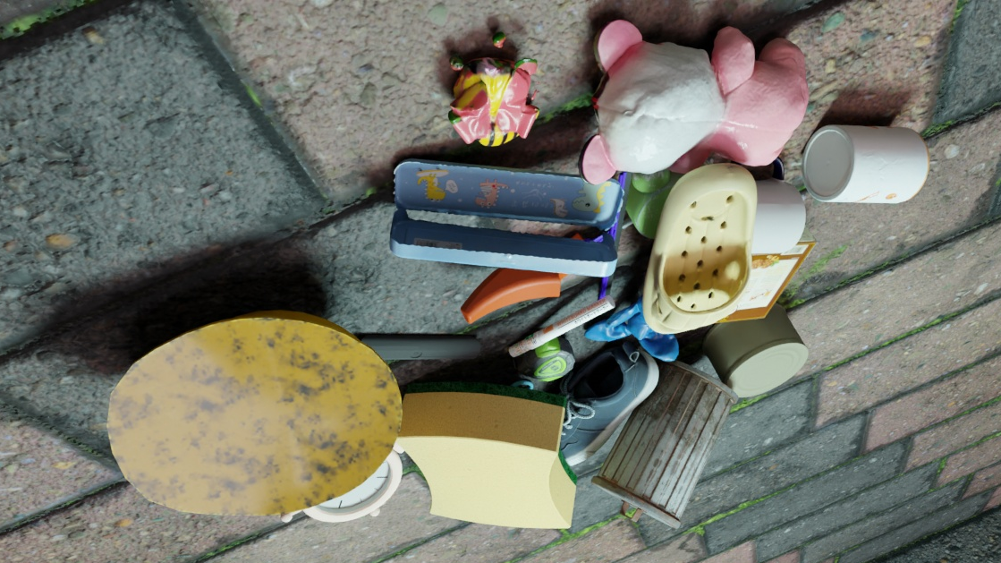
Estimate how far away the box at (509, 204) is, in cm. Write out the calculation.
Edge pixels: (396, 207), (618, 230)
Actual size parallel to the image plane ≈ 20.1 cm
Size in pixels = √((618 − 396)² + (230 − 207)²) = 223 px
Focal length ≈ 820 px
Distance = focal length × actual size ÷ size in pixels = 820 × 20.1 ÷ 223 = 73.9 cm
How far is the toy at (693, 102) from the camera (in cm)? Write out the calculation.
Edge pixels: (595, 102), (808, 102)
Actual size parallel to the image plane ≈ 18.9 cm
Size in pixels = 808 − 595 = 213 px
Distance = focal length × actual size ÷ size in pixels = 820 × 18.9 ÷ 213 = 72.8 cm
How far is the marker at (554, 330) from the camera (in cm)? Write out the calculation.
Edge pixels: (509, 354), (613, 300)
Actual size parallel to the image plane ≈ 13.9 cm
Size in pixels = √((613 − 509)² + (354 − 300)²) = 117 px
Distance = focal length × actual size ÷ size in pixels = 820 × 13.9 ÷ 117 = 97.4 cm
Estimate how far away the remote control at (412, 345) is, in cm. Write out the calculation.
Edge pixels: (367, 345), (481, 346)
Actual size parallel to the image plane ≈ 13.0 cm
Size in pixels = √((481 − 367)² + (346 − 345)²) = 114 px
Distance = focal length × actual size ÷ size in pixels = 820 × 13.0 ÷ 114 = 93.5 cm
